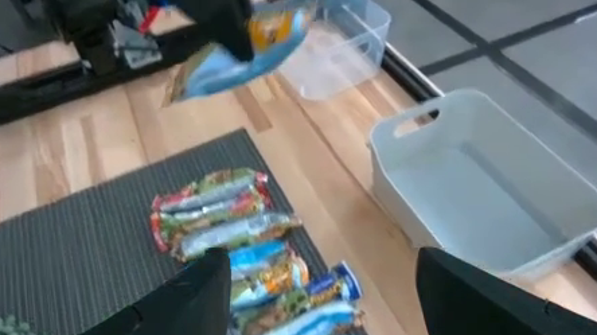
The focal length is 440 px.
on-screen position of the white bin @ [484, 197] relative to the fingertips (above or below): above
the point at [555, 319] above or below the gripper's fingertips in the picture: below
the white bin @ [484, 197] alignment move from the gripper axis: 19.8 centimeters to the right and 11.3 centimeters down
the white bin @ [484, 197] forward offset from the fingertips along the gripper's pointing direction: 34.6 centimeters
